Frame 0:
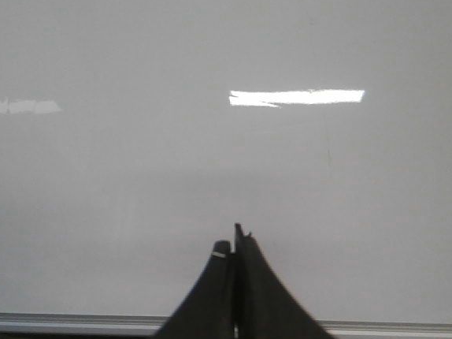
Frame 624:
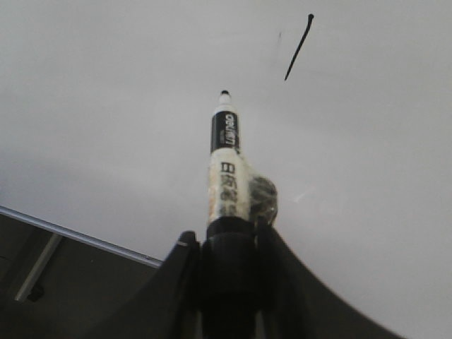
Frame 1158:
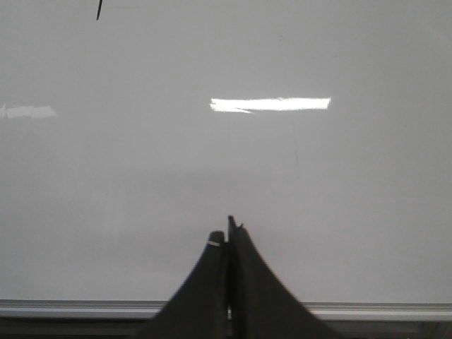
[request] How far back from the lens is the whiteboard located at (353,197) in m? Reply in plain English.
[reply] Its depth is about 0.352 meters.
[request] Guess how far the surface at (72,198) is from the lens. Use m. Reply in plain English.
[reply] Estimated at 0.363 meters.
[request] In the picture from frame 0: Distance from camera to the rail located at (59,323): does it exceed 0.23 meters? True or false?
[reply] true
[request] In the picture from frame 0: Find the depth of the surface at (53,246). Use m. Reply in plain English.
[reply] It's 0.377 meters away.
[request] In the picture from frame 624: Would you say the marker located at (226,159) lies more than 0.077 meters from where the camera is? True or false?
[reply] true
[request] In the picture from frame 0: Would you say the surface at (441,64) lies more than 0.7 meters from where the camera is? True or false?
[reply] false
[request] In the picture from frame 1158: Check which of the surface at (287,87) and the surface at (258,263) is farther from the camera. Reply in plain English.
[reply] Probably the surface at (287,87).
